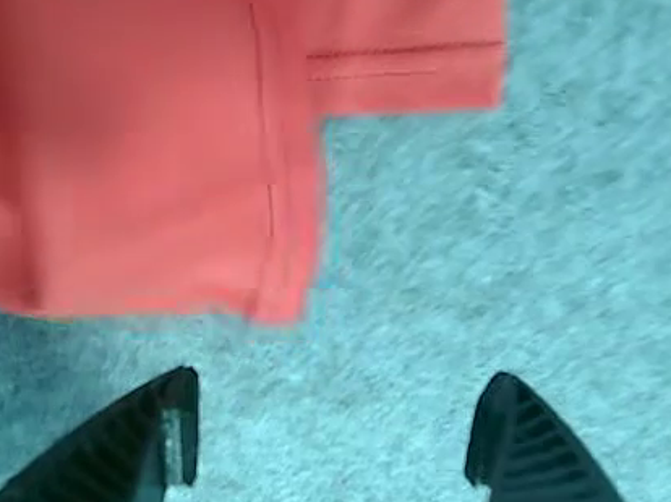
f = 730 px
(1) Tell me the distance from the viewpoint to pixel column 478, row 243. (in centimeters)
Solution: 23.7 centimeters
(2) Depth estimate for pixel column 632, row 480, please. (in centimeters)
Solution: 27.2 centimeters
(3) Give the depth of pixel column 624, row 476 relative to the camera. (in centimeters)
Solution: 27.1 centimeters
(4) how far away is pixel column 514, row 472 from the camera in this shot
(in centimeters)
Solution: 10.1 centimeters
